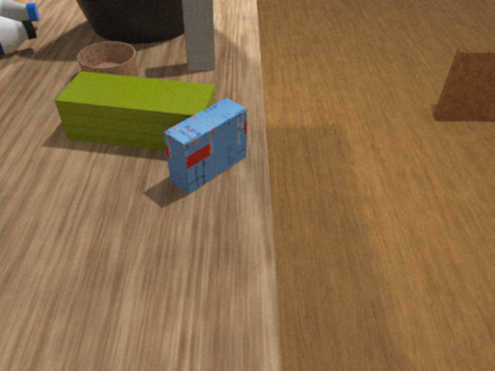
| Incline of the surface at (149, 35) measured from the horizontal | 72° |
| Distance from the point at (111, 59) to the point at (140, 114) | 227 mm |
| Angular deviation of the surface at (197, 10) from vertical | 0° |
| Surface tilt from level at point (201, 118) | 0° |
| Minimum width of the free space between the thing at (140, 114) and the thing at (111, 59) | 46 mm |
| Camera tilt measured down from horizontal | 43° |
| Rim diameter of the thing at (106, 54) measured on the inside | 77 mm |
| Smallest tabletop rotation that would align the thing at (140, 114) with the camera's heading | 82° |
